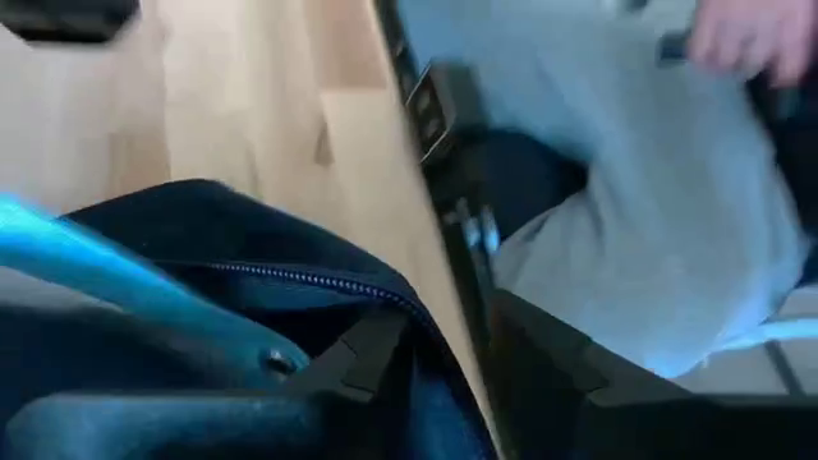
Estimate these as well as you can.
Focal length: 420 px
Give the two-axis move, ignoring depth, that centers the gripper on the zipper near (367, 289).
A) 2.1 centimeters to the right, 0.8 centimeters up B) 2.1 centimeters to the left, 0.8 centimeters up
B) 2.1 centimeters to the left, 0.8 centimeters up
